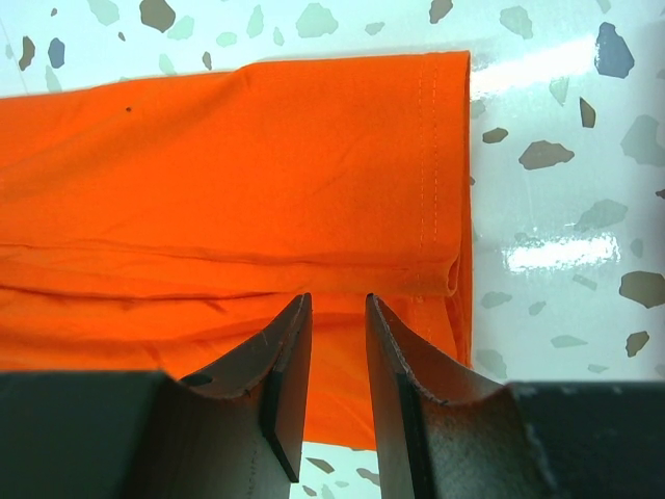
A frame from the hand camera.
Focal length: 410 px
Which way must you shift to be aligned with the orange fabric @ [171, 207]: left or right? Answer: Left.
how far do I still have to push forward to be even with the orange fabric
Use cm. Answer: About 8.4 cm.
